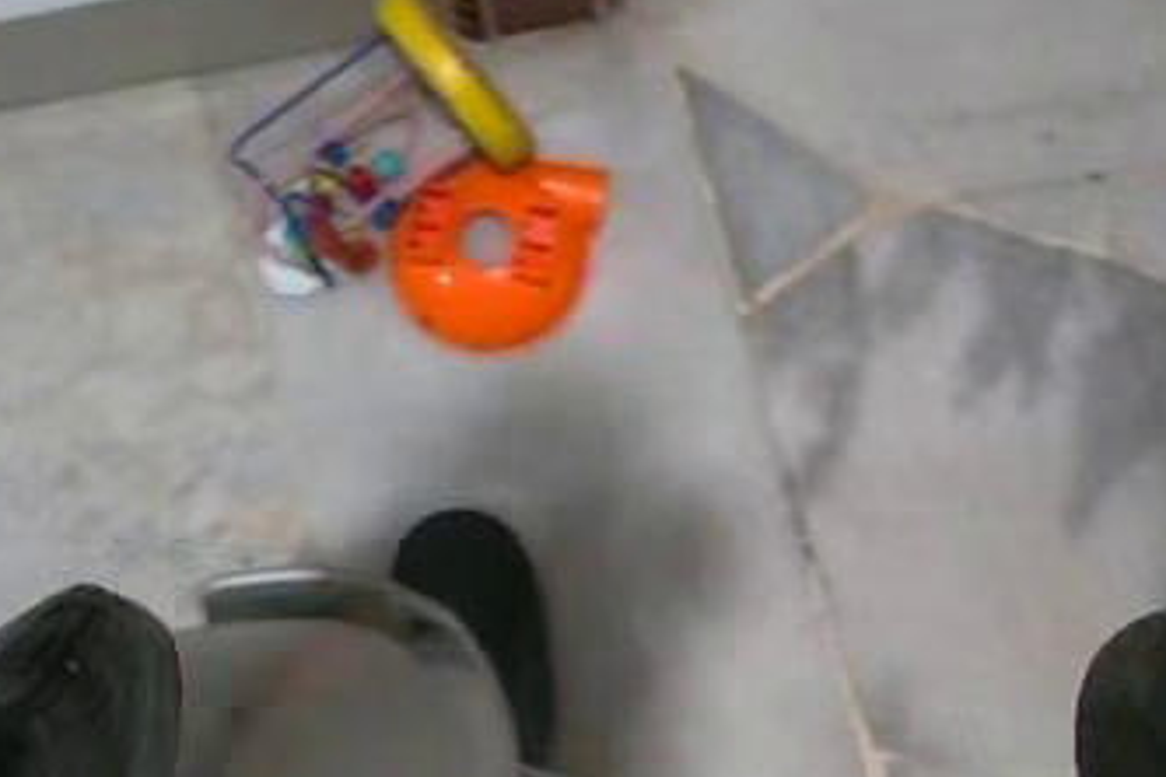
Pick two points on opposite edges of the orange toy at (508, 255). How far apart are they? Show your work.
Physical size ≈ 8.5 cm
Endpoints: (393, 255), (586, 255)
Apparent size = 586 - 393 = 193 px
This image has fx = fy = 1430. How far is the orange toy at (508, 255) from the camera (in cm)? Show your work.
Depth = focal length · physical size / apparent size = 1430 · 8.5 / 193 = 63.0 cm
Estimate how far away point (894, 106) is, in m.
0.638
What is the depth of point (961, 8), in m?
0.635
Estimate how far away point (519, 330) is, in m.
0.633
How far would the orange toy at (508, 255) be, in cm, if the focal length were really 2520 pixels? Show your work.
Depth = focal length · physical size / apparent size = 2520 · 8.5 / 193 = 111.0 cm
